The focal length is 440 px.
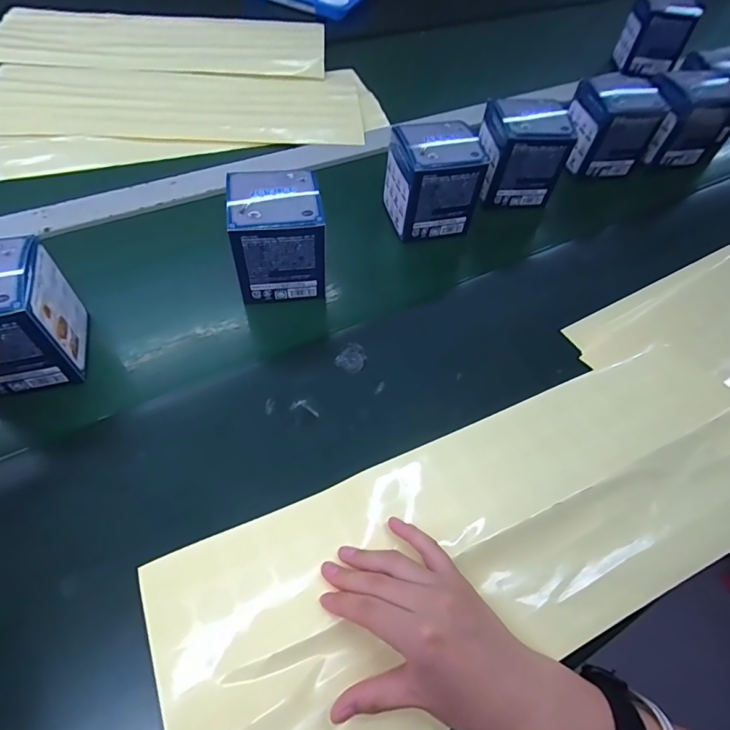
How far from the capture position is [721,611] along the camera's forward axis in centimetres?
103.2

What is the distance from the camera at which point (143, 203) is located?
1.662ft

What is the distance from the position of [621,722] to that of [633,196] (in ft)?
2.114

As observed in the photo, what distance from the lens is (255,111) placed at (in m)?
0.616

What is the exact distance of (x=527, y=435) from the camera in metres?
0.365

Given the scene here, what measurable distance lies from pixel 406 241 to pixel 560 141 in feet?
0.635

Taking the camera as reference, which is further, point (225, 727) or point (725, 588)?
point (725, 588)

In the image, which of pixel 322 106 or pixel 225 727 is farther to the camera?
pixel 322 106

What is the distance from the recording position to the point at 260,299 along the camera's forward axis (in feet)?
1.434

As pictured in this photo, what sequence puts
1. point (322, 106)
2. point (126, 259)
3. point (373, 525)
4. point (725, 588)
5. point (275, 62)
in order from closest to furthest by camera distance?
point (373, 525), point (126, 259), point (322, 106), point (275, 62), point (725, 588)

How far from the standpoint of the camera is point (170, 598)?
0.951 feet

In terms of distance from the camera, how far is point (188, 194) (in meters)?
0.514

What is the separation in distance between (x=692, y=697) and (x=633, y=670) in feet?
0.416

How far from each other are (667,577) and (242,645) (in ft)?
1.393

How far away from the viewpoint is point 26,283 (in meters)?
0.314

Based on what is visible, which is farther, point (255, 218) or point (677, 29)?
point (677, 29)

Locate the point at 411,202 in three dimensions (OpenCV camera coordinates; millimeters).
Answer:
(49, -170, 465)

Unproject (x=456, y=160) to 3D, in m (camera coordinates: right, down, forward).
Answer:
(0.091, -0.202, 0.438)

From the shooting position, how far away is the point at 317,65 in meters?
0.676

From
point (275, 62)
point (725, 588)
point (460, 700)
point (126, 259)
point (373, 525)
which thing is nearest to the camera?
point (460, 700)

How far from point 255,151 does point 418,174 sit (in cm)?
25.4

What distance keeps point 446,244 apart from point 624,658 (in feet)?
3.778

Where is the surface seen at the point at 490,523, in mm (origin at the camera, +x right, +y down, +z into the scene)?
(95, 120, 337)
